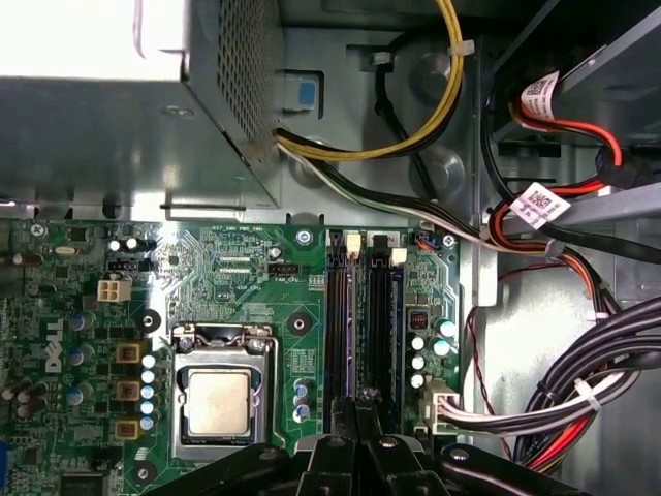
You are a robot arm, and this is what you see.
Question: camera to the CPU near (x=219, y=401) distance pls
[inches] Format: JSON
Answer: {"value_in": 7.7}

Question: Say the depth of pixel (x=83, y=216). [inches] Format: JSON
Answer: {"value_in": 8.2}

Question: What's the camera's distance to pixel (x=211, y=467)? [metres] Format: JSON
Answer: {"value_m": 0.086}

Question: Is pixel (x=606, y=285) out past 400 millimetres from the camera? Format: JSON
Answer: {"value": false}

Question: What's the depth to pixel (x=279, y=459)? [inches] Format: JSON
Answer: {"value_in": 3.5}

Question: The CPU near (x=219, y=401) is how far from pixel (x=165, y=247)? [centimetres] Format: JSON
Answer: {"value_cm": 8.0}

